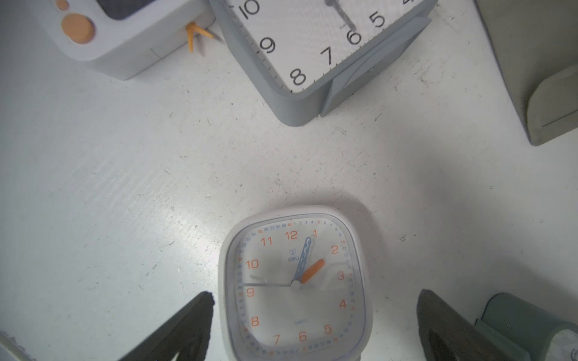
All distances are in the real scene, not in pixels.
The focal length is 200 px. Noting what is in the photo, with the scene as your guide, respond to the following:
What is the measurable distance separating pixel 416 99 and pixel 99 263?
0.28 meters

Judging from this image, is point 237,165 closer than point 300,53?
No

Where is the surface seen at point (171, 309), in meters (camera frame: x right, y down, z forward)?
(-0.092, 0.088, 0.151)

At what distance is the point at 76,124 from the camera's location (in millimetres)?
153

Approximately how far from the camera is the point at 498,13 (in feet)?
0.58

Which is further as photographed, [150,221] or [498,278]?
[498,278]

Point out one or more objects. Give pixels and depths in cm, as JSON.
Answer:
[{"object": "larger grey square clock", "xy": [312, 47], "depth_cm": 12.1}]

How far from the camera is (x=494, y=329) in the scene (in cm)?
15.6

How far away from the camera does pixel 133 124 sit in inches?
6.13

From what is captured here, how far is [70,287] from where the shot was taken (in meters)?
0.15

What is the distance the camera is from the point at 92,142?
0.15m

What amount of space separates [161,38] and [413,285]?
0.840 ft

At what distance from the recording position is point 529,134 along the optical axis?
0.18 meters

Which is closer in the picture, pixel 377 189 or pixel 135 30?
pixel 135 30

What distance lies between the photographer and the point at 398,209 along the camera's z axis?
0.17 meters

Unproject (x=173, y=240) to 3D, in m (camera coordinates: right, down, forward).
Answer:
(-0.092, 0.040, 0.154)

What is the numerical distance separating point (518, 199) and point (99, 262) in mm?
349

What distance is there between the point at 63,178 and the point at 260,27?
0.575ft
